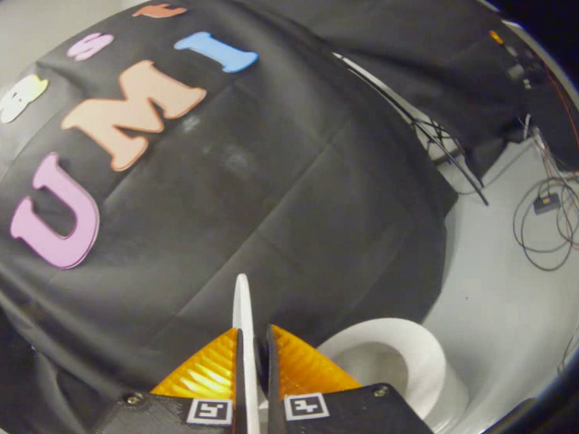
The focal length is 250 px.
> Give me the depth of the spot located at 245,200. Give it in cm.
Somewhere near 64.9 cm.
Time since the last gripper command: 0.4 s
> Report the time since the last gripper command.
0.4 s
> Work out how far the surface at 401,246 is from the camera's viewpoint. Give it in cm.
Somewhere near 75.2 cm.
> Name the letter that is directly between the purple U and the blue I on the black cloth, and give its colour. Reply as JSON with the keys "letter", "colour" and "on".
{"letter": "M", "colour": "orange", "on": "black cloth"}
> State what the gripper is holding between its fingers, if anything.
a thin white object
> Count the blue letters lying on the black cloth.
one
